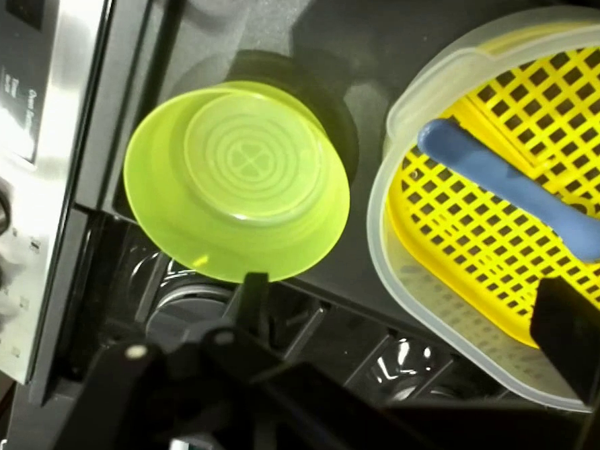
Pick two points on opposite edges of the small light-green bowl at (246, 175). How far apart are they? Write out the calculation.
Physical size ≈ 11.5 cm
Opposite edges: (200, 89), (271, 280)
Size in the image = √((271 − 200)² + (280 − 89)²) = 204 px
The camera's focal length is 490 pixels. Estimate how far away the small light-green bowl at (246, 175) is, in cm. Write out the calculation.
Distance = focal length × physical size / size in the image = 490 × 11.5 / 204 = 27.6 cm
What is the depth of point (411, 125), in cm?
20.2
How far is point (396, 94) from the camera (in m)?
0.27
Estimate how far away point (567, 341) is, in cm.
13.9
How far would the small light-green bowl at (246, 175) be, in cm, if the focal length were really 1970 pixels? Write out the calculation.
Distance = focal length × physical size / size in the image = 1970 × 11.5 / 204 = 111.1 cm
